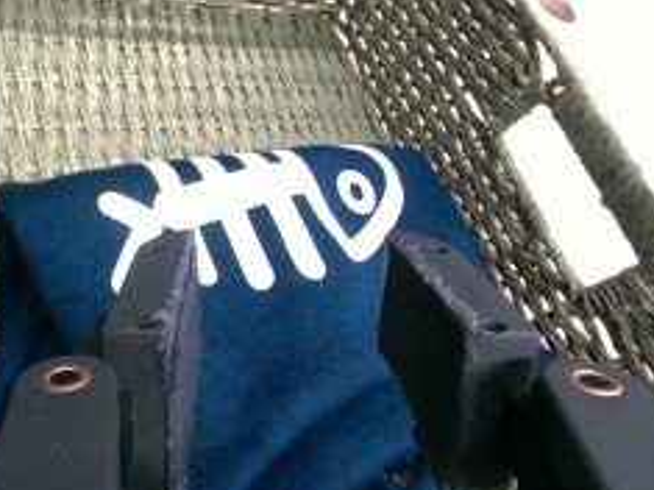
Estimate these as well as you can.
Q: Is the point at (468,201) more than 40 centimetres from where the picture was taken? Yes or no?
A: No.
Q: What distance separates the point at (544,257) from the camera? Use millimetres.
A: Depth: 294 millimetres.
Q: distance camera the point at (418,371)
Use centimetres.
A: I'd estimate 9.1 centimetres.
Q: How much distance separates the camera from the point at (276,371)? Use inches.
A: Depth: 8.3 inches.
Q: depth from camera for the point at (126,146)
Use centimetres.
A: Around 28.3 centimetres.
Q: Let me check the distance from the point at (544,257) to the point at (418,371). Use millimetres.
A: Best guess: 221 millimetres.
